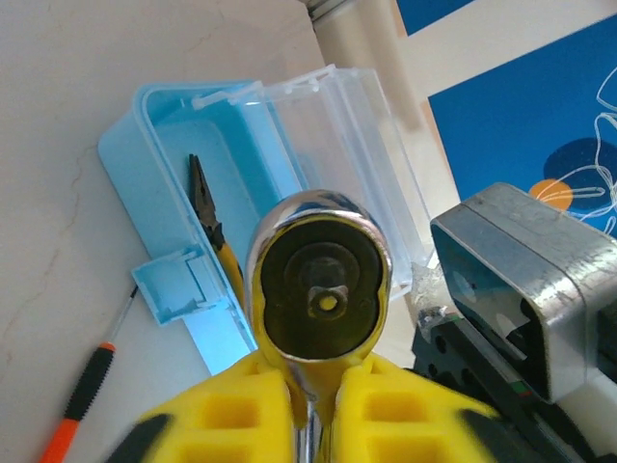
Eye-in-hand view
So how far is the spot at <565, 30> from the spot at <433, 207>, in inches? Approximately 12.9 in.
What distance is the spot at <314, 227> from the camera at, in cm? Approximately 7.3 cm.
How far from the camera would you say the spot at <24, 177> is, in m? Approximately 0.240 m.
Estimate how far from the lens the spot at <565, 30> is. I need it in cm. Approximately 55.2 cm.
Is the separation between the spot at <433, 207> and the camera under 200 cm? Yes.
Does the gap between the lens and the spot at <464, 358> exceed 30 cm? No.
